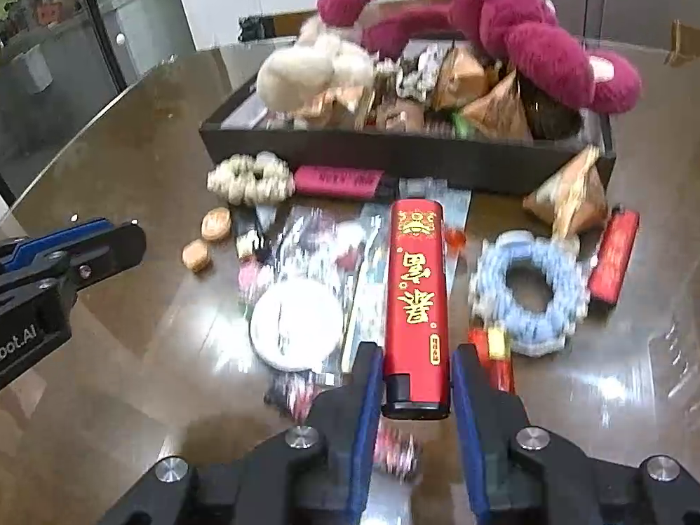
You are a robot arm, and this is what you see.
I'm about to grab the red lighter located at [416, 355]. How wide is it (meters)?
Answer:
0.018 meters
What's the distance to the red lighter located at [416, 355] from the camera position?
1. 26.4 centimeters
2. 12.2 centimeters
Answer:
2
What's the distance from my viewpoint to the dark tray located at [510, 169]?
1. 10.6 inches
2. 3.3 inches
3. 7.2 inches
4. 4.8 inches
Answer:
1
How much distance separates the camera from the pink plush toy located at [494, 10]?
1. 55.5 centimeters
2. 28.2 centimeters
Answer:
2
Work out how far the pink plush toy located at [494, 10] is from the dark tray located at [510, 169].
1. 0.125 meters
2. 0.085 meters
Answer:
1
